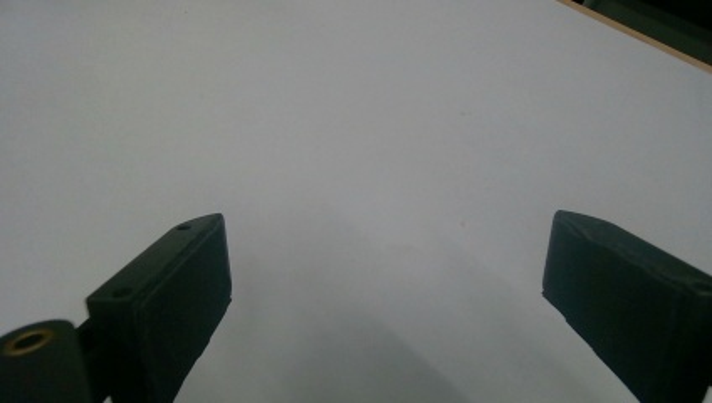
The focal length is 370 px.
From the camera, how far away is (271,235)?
0.147m

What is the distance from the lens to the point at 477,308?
0.144 metres

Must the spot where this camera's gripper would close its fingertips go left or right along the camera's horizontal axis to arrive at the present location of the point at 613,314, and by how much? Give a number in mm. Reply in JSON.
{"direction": "right", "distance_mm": 43}

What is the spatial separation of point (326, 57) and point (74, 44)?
0.455 feet

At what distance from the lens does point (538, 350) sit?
13.7 cm

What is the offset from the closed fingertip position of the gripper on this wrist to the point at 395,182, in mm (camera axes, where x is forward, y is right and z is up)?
(64, 10, 16)

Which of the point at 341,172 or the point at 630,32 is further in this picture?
the point at 630,32

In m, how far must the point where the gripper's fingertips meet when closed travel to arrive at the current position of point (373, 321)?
0.043

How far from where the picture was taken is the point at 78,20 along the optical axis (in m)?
0.211

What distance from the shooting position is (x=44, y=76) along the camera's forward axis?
17.9 cm

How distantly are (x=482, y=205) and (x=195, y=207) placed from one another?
130mm

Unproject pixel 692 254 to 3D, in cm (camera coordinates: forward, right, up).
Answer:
(18.1, 16.9, -2.7)

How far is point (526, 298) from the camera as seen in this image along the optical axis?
0.492 feet

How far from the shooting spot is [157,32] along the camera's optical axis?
0.217 m

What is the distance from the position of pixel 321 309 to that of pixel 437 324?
0.044 metres

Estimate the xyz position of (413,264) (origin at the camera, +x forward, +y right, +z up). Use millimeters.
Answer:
(151, 24, -26)

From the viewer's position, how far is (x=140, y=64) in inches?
7.73

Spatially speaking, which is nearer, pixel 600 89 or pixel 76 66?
pixel 76 66

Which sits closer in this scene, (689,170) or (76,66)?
(76,66)

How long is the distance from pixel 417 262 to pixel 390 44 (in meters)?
0.169

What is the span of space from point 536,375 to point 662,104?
0.256 metres

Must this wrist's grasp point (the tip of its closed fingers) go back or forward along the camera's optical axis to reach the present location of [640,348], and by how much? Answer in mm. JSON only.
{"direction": "back", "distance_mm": 46}

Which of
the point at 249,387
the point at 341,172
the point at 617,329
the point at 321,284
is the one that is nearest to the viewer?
the point at 617,329

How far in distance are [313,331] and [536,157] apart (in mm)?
158

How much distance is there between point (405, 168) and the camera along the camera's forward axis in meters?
0.183

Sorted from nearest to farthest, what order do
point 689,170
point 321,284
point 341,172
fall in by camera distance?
1. point 321,284
2. point 341,172
3. point 689,170

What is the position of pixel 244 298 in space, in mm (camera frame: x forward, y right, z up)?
(130, -40, -35)
